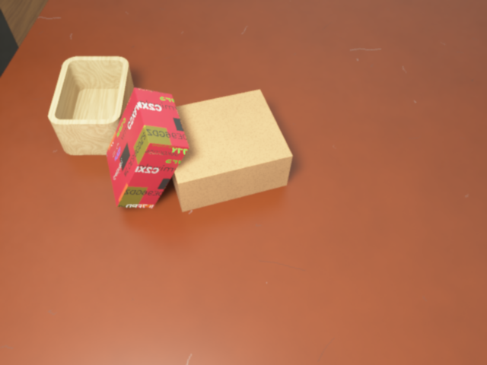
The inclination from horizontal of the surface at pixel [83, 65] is 90 deg.
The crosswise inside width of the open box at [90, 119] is 0.054m.
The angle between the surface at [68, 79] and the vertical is 2 deg.
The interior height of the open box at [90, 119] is 0.039m.
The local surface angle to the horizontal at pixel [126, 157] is 62 deg.
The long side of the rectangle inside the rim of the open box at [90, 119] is 0.081m.
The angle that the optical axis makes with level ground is 55 deg.
